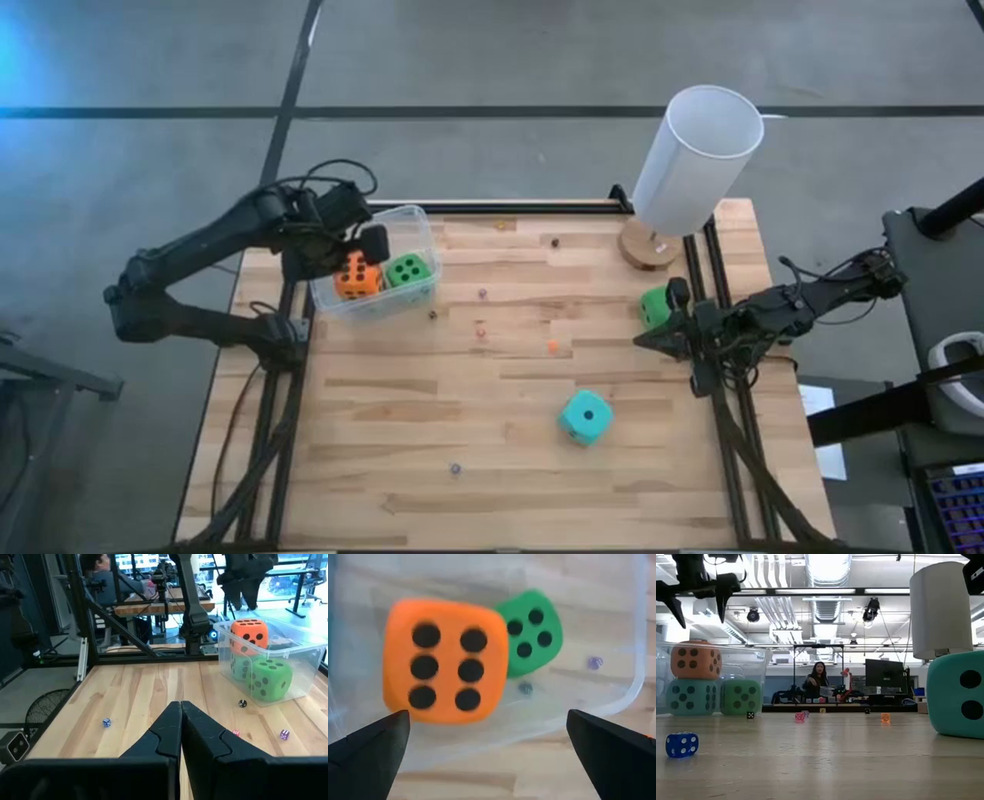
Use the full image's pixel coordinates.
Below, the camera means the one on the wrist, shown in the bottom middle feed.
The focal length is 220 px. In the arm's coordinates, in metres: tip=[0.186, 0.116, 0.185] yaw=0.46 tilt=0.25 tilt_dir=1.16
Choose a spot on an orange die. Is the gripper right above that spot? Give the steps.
Orange die: at (444, 660)
Where the gripper would land: (474, 698)
Error right in the image: about -0.019 m
Error up in the image: about 0.025 m
Image right, in the arm's axes = (cos(yaw), sin(yaw)) = (cos(0.46), sin(0.46)) = (0.896, 0.444)
Image up, in the arm's axes = (-sin(yaw), cos(yaw)) = (-0.444, 0.896)
Move = error right * image right + error up * image up = -0.019 * (0.896, 0.444) + 0.025 * (-0.444, 0.896) = (-0.028, 0.014) m
New position = tip + move = (0.186, 0.116) + (-0.028, 0.014) = (0.158, 0.130) m
Length of the move = sqrt((-0.028)^2 + 0.014^2) = 0.031 m
Lined up (within 0.02 m)? 0.031 >= 0.02, so no
